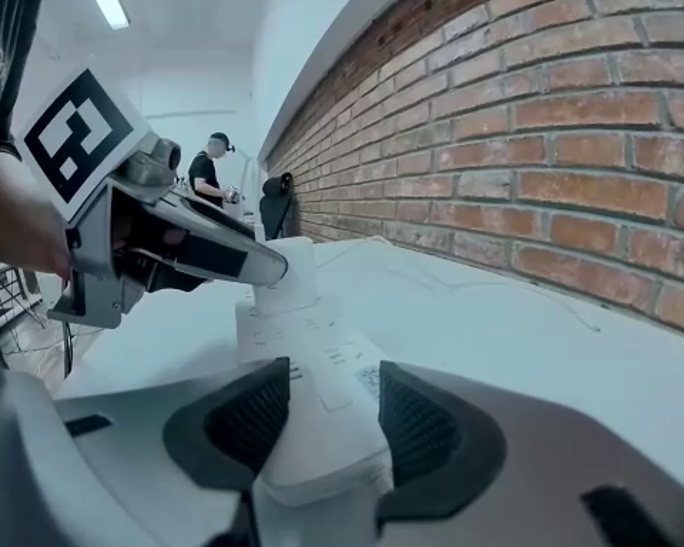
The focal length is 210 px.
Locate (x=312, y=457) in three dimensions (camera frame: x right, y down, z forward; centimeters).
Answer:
(-1.2, 8.5, 8.2)

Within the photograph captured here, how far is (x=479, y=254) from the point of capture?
15.09 inches

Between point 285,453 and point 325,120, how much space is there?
111.2 centimetres

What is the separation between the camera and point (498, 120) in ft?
0.927

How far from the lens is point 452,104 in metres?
0.348

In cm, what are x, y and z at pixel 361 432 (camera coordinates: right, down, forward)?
(1.1, 8.3, 10.0)

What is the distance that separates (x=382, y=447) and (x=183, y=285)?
19.9 cm

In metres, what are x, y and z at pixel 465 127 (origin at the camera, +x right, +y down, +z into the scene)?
(0.248, -0.282, 0.342)

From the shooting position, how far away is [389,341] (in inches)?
8.29

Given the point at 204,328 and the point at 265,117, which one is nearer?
the point at 204,328

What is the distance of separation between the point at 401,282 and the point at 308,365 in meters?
0.251

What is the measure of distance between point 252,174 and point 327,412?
9.674 ft

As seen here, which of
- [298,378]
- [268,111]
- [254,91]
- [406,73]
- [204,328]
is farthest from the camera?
[254,91]

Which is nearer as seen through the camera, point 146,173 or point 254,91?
point 146,173

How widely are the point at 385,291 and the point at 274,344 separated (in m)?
0.220

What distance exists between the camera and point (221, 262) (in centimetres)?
12.7

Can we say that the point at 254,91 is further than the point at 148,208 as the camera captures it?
Yes

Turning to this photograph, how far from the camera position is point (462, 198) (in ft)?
1.288

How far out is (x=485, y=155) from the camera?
326mm

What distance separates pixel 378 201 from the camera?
2.108ft

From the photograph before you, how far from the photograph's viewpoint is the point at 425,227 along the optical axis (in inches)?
19.50

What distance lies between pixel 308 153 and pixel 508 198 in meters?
1.085

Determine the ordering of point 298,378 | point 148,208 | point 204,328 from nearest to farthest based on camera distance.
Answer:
point 148,208, point 298,378, point 204,328
